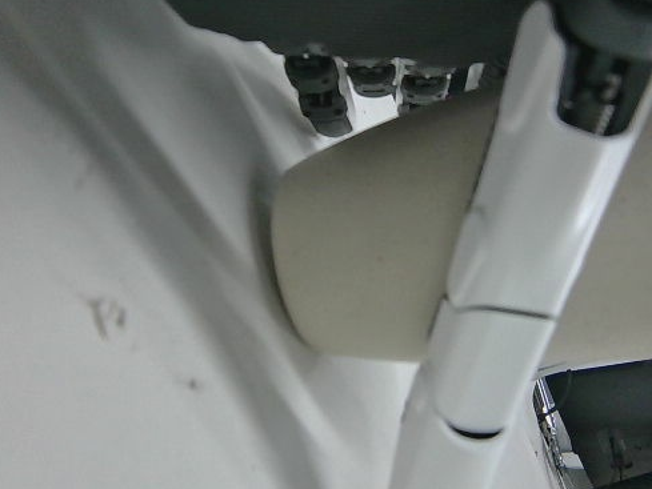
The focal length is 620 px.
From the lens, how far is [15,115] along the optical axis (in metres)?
0.093

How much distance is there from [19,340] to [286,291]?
0.229ft

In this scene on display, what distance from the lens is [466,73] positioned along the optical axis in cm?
17.8

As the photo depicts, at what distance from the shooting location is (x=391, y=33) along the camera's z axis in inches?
3.57

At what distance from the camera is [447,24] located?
0.087 meters

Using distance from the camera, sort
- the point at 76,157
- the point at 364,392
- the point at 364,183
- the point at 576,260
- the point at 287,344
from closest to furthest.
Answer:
1. the point at 576,260
2. the point at 76,157
3. the point at 364,183
4. the point at 287,344
5. the point at 364,392

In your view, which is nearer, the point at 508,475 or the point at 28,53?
the point at 28,53

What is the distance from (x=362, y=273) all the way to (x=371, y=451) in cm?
8.0

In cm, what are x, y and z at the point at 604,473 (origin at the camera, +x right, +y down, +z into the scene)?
(55.8, 46.0, 123.3)

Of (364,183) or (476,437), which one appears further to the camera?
(364,183)

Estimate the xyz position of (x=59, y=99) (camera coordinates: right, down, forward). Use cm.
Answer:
(-4.4, -2.4, 10.3)

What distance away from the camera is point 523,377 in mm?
92

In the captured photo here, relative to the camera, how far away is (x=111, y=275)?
0.332 ft

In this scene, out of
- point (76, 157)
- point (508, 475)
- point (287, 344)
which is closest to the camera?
point (76, 157)

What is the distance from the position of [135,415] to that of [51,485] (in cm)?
1.9

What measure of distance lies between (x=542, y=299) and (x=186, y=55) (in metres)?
0.112

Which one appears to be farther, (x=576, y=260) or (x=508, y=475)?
(x=508, y=475)

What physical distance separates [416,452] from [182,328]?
0.154 ft

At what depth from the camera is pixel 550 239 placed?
0.260 ft

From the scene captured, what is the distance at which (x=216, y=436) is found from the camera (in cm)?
11.4

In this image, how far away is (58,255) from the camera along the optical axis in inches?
3.60

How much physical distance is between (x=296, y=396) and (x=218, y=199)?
0.051 metres

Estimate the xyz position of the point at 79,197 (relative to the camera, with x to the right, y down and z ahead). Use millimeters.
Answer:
(-39, -8, 100)
